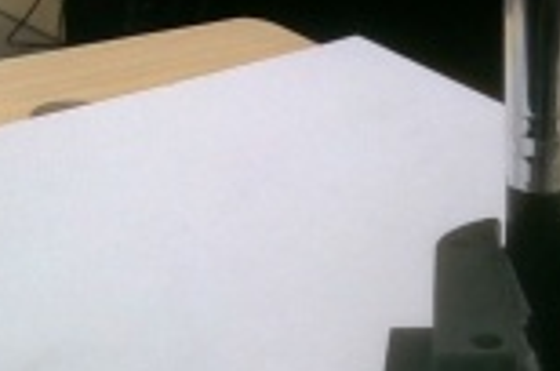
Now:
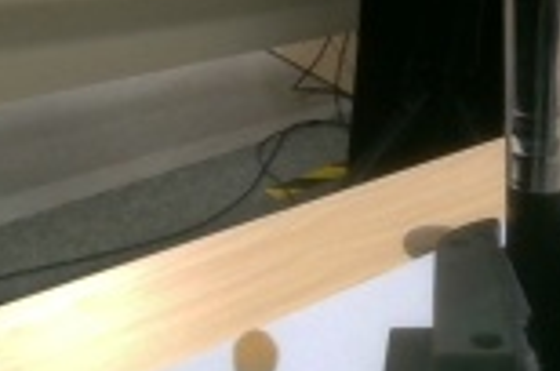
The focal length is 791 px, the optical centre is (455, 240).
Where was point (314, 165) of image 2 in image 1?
hidden
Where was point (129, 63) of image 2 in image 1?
out of view
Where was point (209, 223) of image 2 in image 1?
out of view
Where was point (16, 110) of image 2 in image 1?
out of view
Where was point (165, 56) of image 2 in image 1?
out of view
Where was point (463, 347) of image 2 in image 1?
on the gripper
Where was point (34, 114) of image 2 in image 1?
out of view
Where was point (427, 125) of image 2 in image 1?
hidden
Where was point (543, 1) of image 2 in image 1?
on the gripper
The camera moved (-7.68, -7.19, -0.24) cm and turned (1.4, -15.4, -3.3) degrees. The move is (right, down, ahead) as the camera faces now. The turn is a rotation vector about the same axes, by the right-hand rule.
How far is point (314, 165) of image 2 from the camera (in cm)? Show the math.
In image 1: hidden, so can't triangulate
Depth ≈ 193.6 cm
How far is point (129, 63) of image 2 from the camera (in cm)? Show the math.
In image 1: out of view, so can't triangulate
Depth ≈ 153.2 cm
